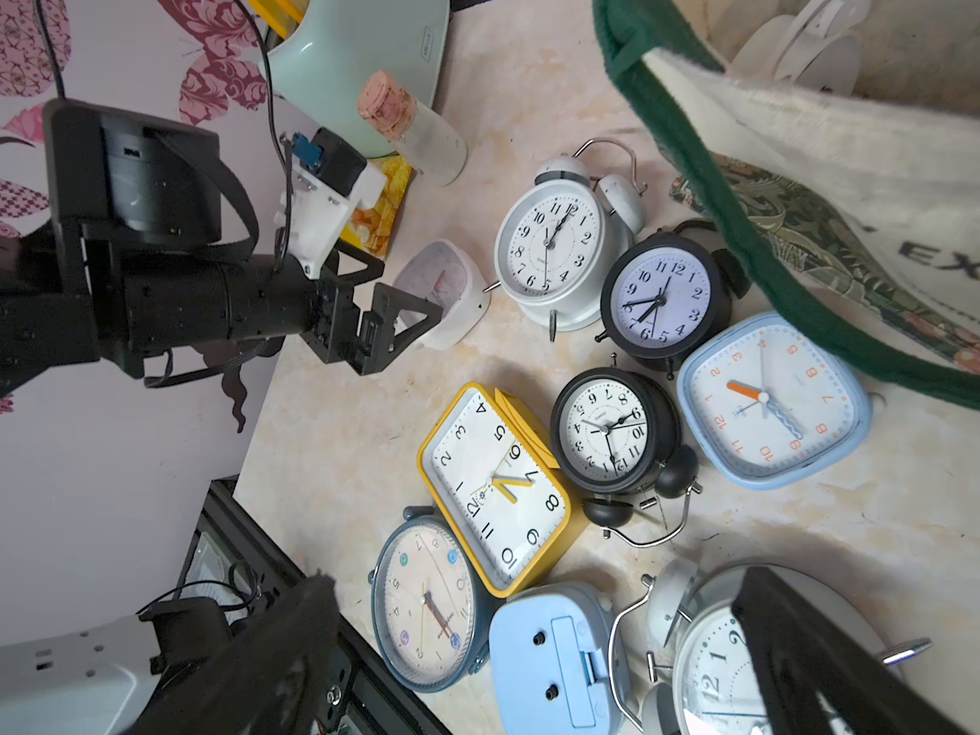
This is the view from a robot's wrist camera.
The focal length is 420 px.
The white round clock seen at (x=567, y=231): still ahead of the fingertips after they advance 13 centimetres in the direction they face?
yes
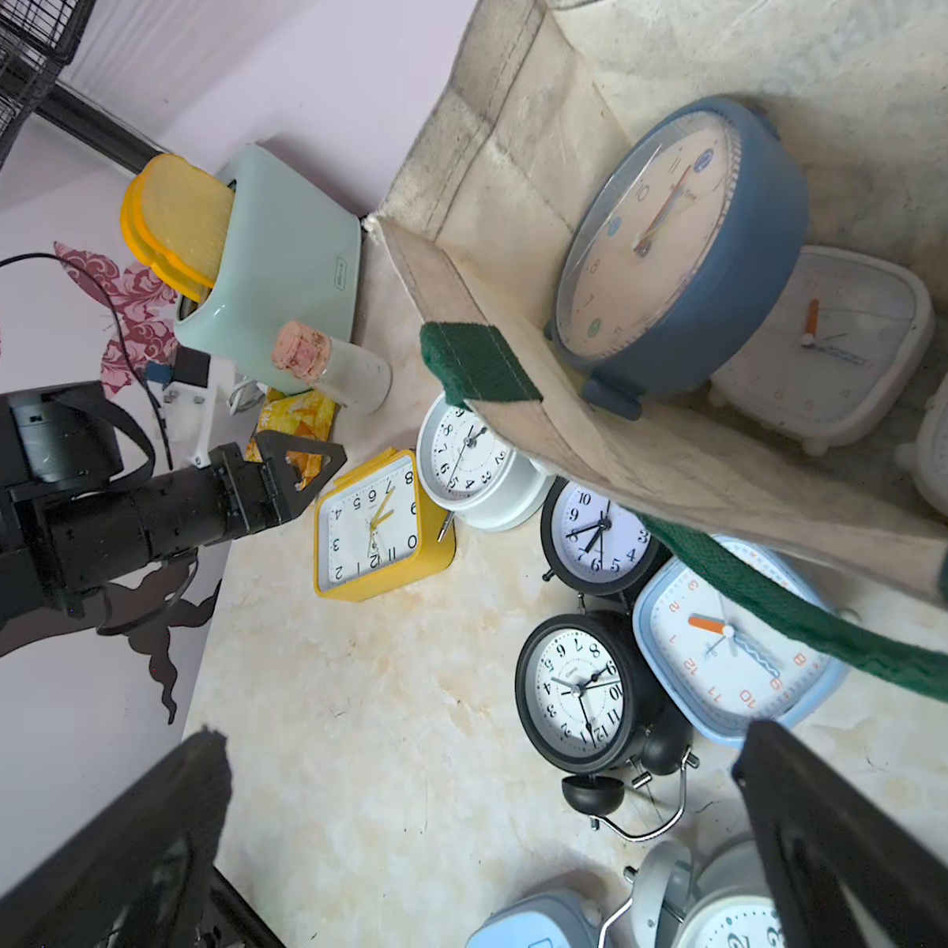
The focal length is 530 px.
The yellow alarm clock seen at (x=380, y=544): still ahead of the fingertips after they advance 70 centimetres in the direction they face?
no
